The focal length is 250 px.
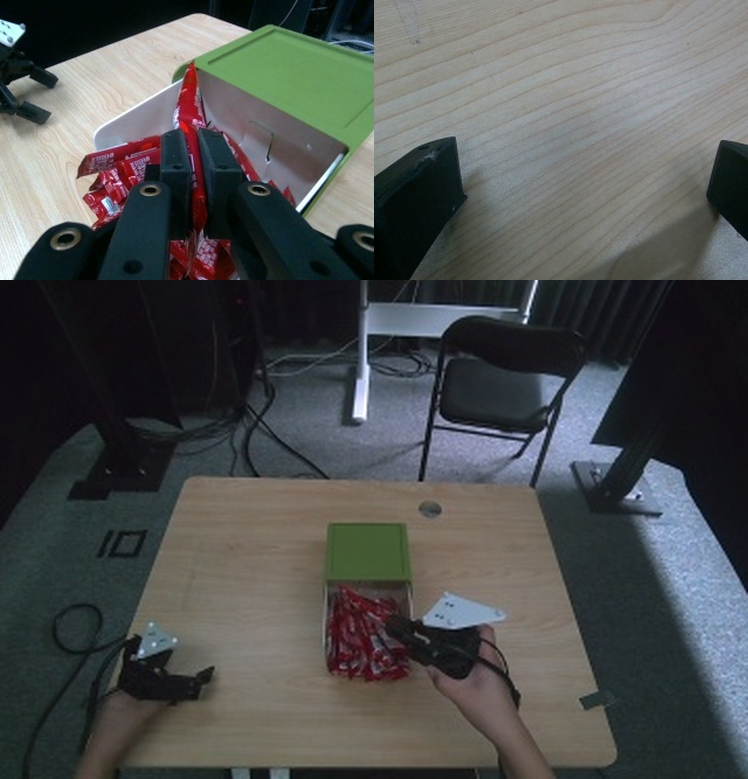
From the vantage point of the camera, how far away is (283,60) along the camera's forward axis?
9.26 inches

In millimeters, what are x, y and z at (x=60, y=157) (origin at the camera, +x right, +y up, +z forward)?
(-162, -23, 311)

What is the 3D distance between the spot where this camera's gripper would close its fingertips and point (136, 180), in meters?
0.071

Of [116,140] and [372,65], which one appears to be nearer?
[116,140]

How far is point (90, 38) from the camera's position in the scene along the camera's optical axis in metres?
0.927

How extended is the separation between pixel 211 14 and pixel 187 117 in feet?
4.887

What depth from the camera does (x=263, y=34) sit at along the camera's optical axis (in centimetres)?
26.6

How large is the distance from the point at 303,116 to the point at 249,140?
0.086 metres

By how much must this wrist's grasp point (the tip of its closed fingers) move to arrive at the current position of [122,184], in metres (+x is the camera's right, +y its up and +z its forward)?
(-0.045, -0.026, 0.066)

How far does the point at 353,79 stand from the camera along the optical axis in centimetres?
21.2

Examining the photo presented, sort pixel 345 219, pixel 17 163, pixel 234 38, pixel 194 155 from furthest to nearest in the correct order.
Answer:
pixel 234 38 → pixel 17 163 → pixel 345 219 → pixel 194 155

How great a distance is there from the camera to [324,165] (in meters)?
0.210

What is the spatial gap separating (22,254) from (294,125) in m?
0.269

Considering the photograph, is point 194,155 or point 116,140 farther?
point 116,140

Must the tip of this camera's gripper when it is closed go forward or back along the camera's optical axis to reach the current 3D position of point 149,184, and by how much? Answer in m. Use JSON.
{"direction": "back", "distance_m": 0.038}

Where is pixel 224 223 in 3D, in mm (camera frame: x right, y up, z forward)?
(12, -26, 81)

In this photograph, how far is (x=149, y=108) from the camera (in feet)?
0.697

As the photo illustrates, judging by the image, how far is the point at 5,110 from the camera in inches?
12.22

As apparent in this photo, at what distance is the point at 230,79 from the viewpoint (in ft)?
0.667

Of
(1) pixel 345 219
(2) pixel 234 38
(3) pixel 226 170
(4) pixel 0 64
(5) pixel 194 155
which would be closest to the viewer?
(3) pixel 226 170

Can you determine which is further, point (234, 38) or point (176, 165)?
point (234, 38)

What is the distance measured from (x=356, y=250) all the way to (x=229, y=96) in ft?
0.650

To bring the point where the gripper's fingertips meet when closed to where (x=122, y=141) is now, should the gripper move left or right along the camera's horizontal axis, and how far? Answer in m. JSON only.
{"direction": "left", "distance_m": 0.052}

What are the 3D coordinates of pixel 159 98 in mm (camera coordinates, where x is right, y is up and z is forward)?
(-24, 35, 216)

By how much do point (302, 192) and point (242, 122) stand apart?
3.34 inches

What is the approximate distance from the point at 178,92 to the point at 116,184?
10.0 centimetres

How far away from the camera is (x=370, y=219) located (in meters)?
0.265
